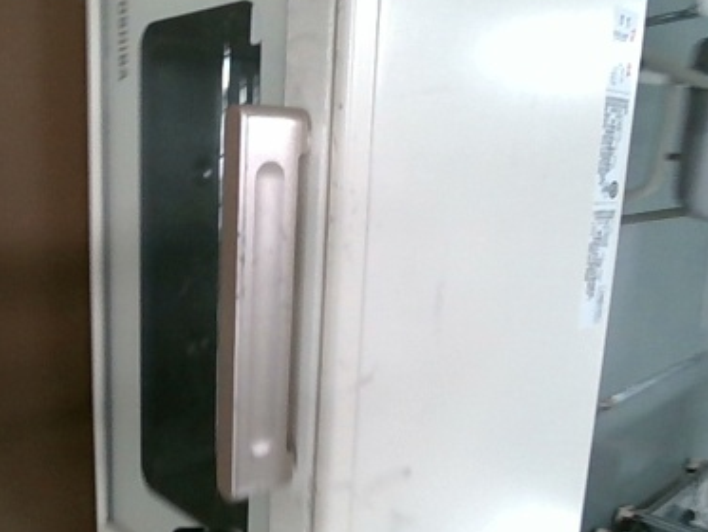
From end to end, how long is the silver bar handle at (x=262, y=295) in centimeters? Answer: 13.4
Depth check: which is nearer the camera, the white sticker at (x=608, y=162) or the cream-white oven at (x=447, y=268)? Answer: cream-white oven
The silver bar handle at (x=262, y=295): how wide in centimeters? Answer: 2.6
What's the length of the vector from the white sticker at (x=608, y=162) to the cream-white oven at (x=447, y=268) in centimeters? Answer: 13.0
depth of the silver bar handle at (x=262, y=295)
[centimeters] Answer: 24.4
